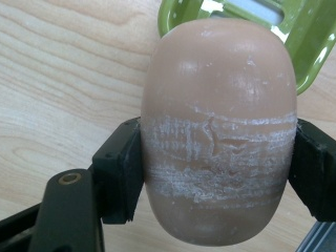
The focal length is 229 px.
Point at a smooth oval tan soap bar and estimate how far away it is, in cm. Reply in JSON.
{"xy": [217, 126], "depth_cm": 6.9}
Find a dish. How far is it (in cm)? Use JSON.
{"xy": [315, 31], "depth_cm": 13.3}
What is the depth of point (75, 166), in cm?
18.0
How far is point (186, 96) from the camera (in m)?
0.067
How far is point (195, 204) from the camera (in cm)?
7.8
